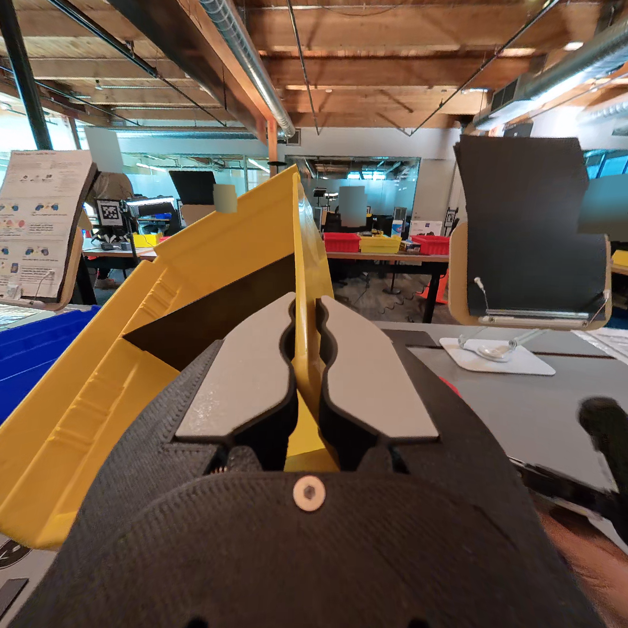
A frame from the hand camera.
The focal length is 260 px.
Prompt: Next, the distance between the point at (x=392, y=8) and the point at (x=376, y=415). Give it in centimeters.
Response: Approx. 509.3 cm

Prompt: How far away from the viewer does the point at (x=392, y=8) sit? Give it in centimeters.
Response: Approx. 328.2 cm

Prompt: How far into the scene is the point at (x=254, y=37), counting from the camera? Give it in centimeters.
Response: Approx. 351.7 cm

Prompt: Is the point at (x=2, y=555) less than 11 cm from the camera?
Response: No

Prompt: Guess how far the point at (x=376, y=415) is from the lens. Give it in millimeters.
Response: Approx. 68 mm

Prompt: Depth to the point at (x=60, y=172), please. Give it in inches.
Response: Approx. 28.7 in

